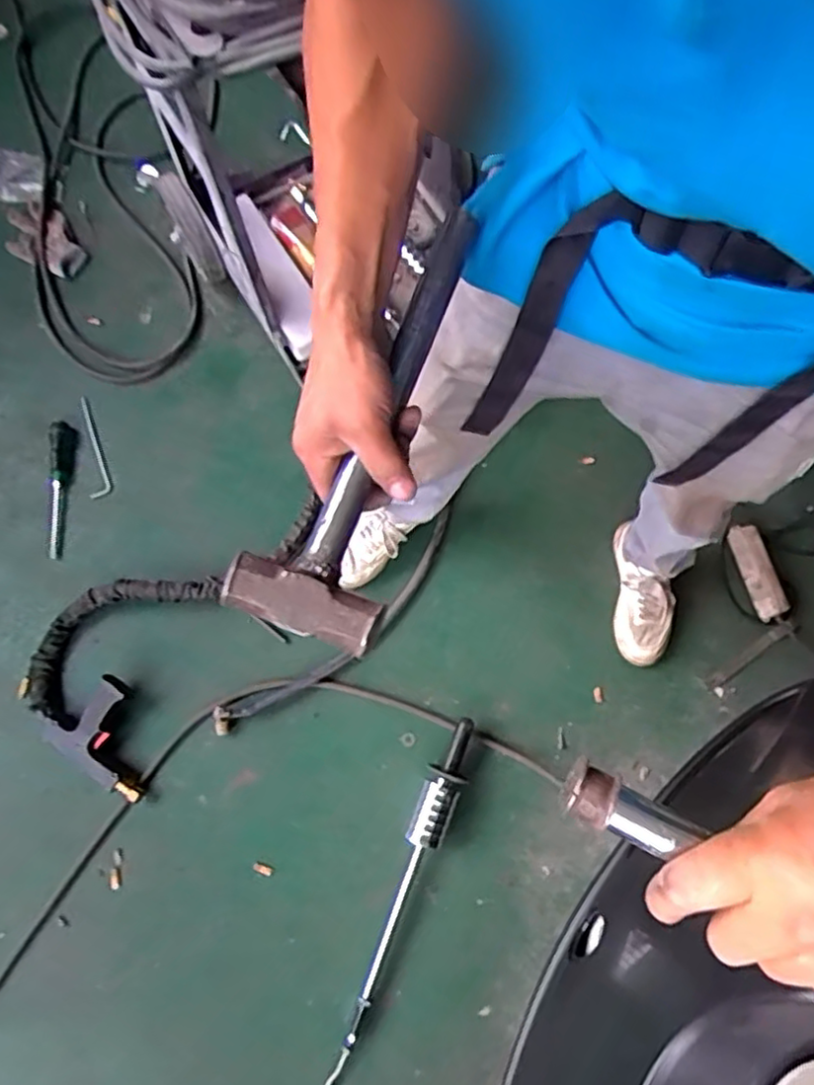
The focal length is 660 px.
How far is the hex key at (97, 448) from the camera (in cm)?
125.5
